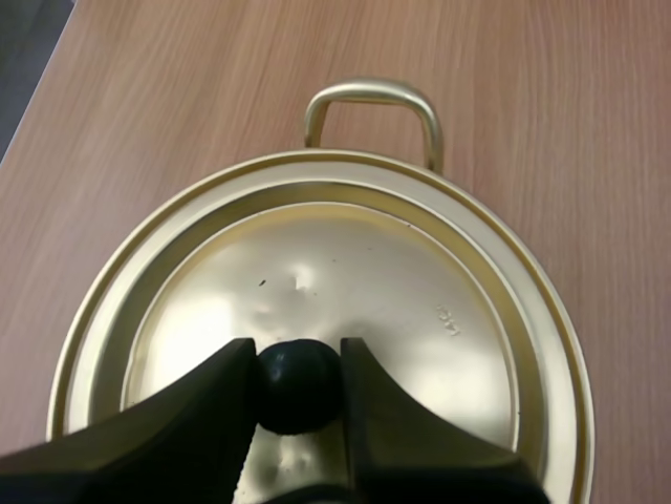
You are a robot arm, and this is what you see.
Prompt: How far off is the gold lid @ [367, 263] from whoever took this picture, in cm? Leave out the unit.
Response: 14.0

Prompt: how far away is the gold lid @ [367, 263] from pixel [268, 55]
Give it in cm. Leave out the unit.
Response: 19.1

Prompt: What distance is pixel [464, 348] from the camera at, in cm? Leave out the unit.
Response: 12.9

